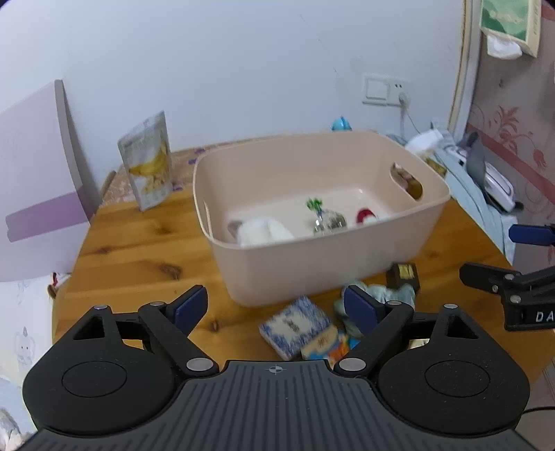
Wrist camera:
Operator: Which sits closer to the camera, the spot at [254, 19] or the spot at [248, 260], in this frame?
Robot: the spot at [248, 260]
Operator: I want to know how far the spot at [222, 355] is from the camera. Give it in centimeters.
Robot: approx. 24.9 cm
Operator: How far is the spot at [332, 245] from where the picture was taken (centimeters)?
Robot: approx. 22.9 cm
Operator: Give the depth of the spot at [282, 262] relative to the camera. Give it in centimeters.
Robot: approx. 23.0 cm
